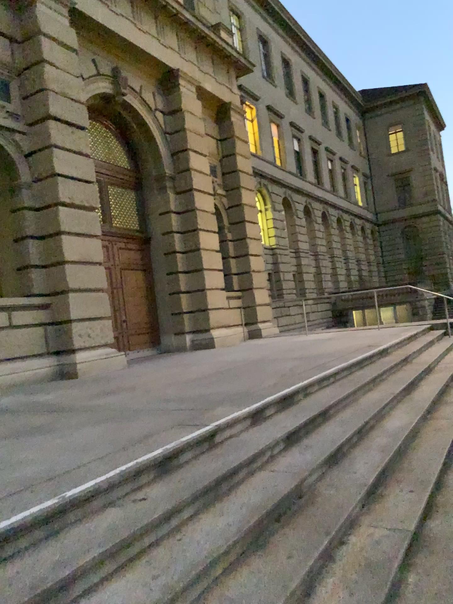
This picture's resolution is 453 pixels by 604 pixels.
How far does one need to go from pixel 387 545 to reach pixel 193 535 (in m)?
1.06

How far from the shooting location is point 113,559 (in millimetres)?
2115

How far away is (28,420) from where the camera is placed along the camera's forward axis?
4.34 metres

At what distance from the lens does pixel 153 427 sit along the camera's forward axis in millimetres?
3639

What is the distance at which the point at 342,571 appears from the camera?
8.02ft

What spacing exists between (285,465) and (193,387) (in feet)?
6.01

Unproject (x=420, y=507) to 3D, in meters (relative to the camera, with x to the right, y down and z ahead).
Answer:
(1.24, 1.35, 3.21)

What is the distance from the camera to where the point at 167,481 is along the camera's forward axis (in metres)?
2.75

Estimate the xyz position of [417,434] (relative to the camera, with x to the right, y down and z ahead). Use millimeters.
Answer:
(1776, 1282, 4645)

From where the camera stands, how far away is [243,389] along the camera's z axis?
4.66 m

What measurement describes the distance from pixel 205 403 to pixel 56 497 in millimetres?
2064

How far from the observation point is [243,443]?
3.42 m

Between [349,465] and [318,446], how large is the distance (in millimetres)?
248

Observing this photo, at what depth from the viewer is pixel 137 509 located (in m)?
2.43

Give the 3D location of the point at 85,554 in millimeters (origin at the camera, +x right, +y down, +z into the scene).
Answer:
(-567, 1046, 2029)

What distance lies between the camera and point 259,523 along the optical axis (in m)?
2.68
